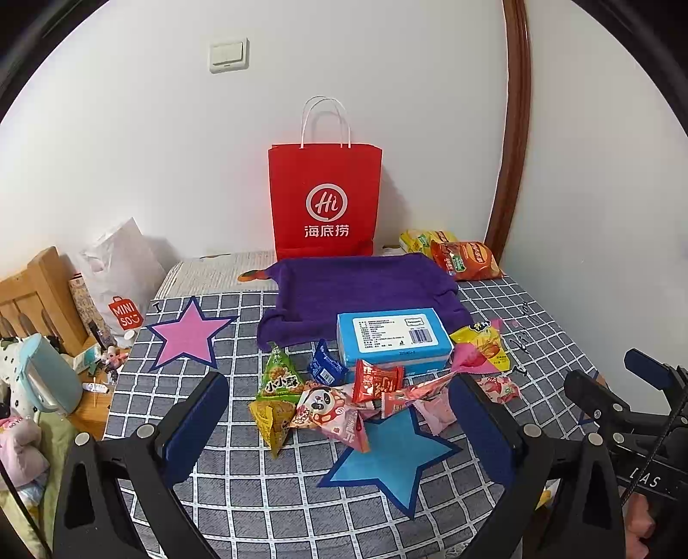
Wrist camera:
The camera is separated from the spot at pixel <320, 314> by 19 in.
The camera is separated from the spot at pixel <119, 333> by 21 in.
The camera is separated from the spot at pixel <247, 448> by 10 in.
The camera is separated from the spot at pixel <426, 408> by 12 in.
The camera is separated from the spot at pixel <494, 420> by 3 in.
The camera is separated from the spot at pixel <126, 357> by 22 in.
